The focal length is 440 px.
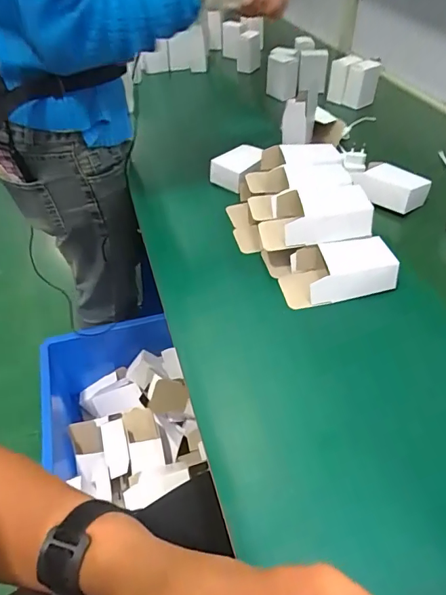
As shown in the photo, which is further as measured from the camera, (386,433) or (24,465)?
(386,433)

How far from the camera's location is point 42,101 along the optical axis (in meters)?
0.705

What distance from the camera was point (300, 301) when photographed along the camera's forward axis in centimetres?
58.5

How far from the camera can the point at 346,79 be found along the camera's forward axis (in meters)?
1.068

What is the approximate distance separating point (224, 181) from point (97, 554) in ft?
2.131

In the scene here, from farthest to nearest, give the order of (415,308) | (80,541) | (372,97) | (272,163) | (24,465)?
1. (372,97)
2. (272,163)
3. (415,308)
4. (24,465)
5. (80,541)

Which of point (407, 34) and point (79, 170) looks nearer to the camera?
point (79, 170)

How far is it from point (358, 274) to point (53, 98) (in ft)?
1.790

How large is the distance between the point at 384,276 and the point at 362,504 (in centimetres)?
33.0

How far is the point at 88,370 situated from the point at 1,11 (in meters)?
0.816

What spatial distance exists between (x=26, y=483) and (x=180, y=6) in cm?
58.2

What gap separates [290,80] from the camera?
1.164 meters

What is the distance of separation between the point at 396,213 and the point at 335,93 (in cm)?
55.4

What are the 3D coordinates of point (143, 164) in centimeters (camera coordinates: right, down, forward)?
(-25.5, -42.6, 141.4)

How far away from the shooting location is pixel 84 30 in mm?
544

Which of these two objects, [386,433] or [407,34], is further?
[407,34]

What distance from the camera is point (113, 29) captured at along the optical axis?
1.822 feet

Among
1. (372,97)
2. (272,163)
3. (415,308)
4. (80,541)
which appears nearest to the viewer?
(80,541)

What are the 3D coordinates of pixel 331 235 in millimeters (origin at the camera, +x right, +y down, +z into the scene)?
(146, -84, 597)

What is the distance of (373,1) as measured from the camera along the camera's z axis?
126.1 cm

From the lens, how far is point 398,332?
0.603m

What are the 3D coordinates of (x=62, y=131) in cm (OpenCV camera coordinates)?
(-26.8, -27.8, 74.0)

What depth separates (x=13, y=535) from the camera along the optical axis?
32.8cm
